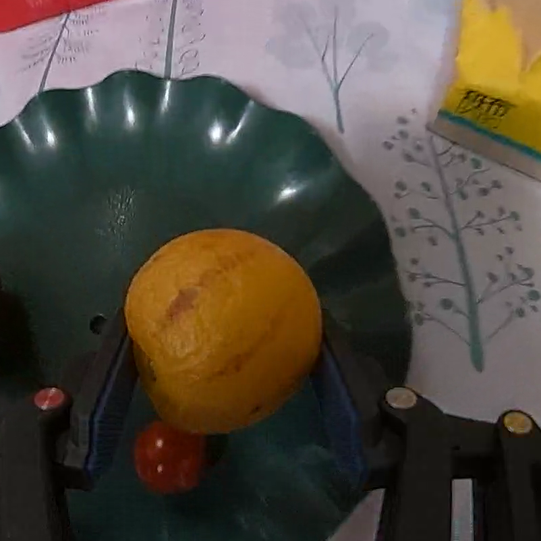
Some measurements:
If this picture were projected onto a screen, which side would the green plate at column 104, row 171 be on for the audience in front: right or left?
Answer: left
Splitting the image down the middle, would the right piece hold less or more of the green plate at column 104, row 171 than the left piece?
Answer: less
